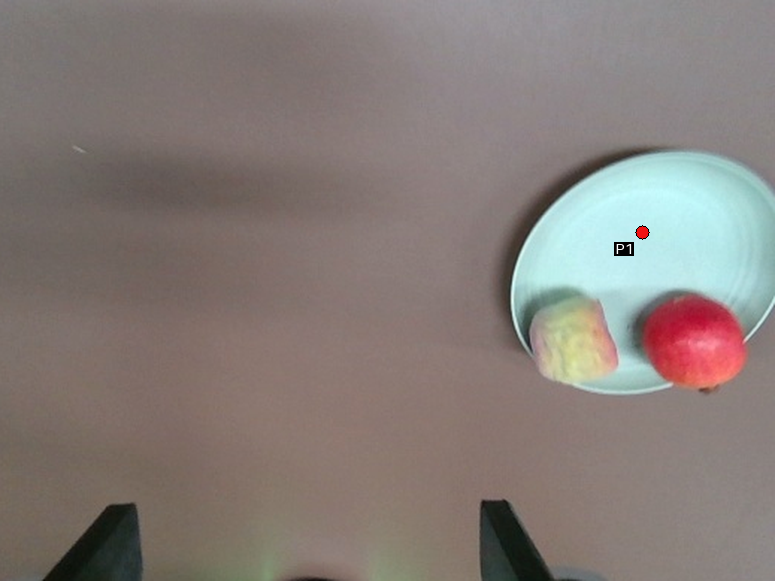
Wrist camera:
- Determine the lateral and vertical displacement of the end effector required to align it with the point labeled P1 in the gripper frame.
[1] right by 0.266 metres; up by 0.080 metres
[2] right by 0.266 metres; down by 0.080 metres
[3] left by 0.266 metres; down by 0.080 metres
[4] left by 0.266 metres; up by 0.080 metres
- 1
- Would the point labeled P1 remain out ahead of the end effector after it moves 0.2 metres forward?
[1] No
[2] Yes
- 2
